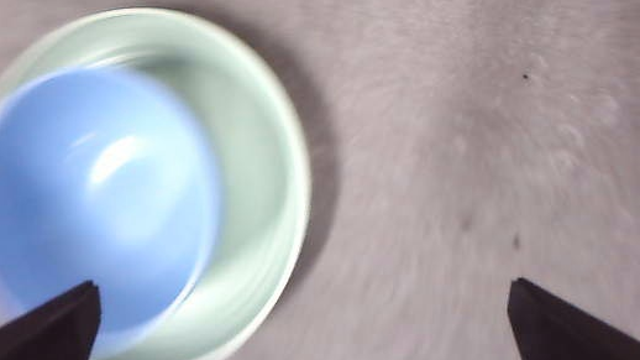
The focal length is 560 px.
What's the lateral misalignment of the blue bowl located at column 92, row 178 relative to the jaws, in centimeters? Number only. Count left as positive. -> 11.9
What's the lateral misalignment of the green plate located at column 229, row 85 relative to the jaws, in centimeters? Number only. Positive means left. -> 4.0
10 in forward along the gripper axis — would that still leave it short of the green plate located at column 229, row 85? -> no
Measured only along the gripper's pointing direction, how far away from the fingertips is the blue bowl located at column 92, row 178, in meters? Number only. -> 0.184
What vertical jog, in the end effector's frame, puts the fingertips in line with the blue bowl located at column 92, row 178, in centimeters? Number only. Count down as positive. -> 4.8
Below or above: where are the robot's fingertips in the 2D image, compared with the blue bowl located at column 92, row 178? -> below
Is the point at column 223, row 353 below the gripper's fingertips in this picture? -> yes
